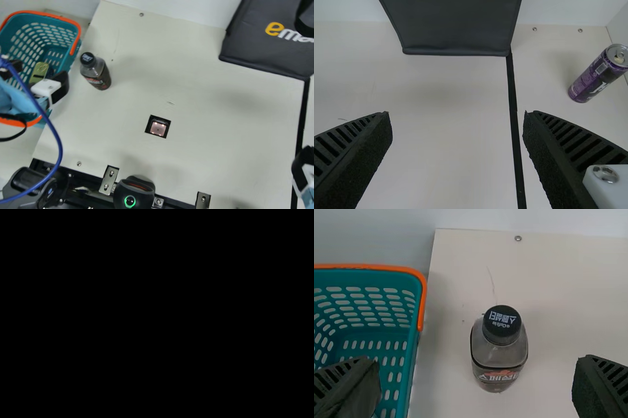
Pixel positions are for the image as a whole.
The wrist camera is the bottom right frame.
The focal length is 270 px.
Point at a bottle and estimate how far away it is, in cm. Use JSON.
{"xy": [500, 351], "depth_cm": 28.2}
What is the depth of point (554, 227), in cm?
54.3
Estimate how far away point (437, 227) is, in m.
0.548
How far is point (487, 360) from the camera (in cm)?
29.1
